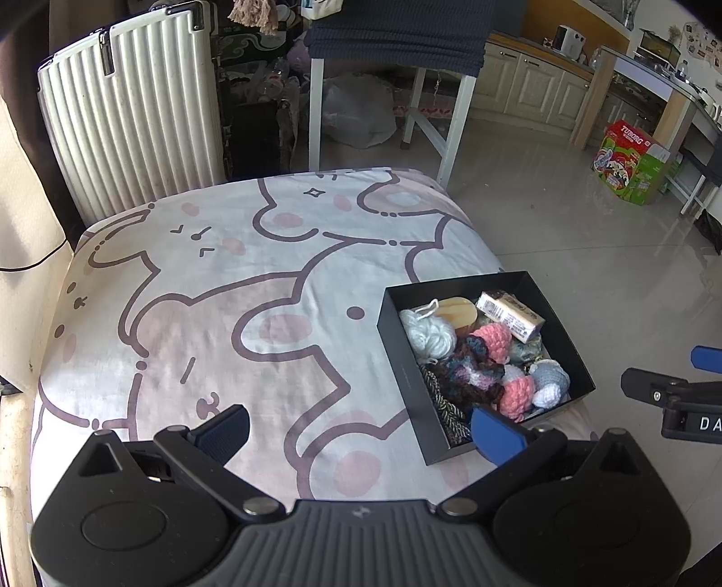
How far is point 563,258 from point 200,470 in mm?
995

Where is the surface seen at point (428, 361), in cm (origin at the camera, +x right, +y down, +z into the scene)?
(6.8, 3.2, 33.0)

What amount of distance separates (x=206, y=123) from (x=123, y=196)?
233 mm

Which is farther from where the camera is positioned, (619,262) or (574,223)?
(574,223)

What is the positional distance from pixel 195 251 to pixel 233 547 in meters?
0.492

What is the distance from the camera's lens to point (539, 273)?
2.506ft

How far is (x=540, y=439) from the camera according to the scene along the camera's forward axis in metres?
0.084

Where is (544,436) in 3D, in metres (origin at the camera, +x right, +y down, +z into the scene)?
(0.055, 0.031, 0.085)

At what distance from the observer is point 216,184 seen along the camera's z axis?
58.8 cm

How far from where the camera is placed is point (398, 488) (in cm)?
29.8

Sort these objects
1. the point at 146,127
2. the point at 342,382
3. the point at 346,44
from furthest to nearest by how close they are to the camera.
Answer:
the point at 346,44
the point at 146,127
the point at 342,382

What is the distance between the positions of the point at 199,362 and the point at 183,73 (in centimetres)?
47.7

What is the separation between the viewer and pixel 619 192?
3.958 feet

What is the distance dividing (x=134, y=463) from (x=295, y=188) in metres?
0.567

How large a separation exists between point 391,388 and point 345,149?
0.960 metres

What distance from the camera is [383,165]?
100.1cm

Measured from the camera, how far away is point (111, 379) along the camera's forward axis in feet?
1.074

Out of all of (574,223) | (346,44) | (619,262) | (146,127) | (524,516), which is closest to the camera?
(524,516)

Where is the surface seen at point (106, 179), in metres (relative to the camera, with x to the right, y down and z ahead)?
(-0.499, -0.297, 0.475)

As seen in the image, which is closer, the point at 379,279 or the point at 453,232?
the point at 379,279

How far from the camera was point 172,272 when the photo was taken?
42.9 cm

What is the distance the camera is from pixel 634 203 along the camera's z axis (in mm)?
1221
